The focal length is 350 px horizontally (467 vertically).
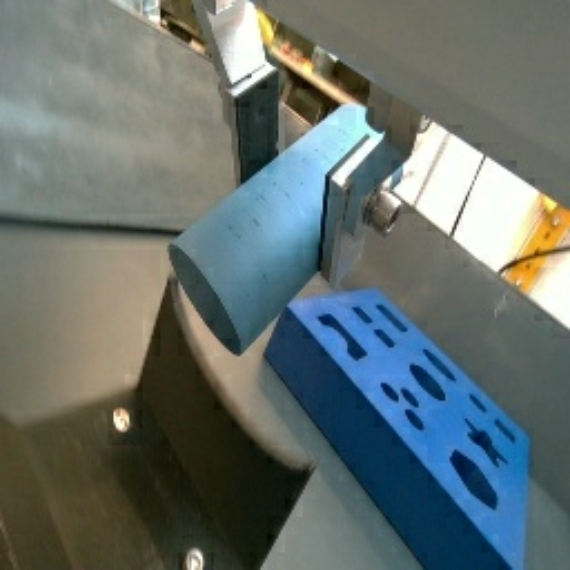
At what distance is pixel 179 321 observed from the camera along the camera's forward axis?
20.8 cm

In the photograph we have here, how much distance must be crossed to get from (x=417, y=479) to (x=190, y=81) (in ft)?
1.491

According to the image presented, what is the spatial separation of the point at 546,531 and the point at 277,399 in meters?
0.334

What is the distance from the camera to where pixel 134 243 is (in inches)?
14.55

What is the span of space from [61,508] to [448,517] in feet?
0.807

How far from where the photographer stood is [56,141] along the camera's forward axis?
1.068ft

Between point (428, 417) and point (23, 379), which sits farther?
point (428, 417)

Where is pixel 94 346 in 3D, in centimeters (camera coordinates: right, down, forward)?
(-13.3, 3.3, 24.9)

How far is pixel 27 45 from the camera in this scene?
318 mm

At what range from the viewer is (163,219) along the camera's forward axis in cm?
41.2

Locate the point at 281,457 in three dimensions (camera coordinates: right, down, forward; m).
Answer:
(0.001, 0.063, 0.170)

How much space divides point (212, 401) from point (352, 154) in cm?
13.0

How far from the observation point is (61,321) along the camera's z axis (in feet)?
0.816

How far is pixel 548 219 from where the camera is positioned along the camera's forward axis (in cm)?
50.6

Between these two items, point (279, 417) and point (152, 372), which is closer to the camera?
point (152, 372)

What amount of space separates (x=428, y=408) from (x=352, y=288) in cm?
28.2

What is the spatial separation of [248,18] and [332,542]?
238 millimetres

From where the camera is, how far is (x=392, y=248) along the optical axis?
56.7cm

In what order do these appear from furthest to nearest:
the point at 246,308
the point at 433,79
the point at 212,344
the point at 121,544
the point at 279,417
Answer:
1. the point at 212,344
2. the point at 279,417
3. the point at 121,544
4. the point at 246,308
5. the point at 433,79

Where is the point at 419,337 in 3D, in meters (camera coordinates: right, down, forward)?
(0.187, 0.052, 0.459)

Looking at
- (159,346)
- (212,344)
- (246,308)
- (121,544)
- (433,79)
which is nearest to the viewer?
(433,79)

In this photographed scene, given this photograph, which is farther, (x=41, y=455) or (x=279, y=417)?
(x=279, y=417)

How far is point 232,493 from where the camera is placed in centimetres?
18.7
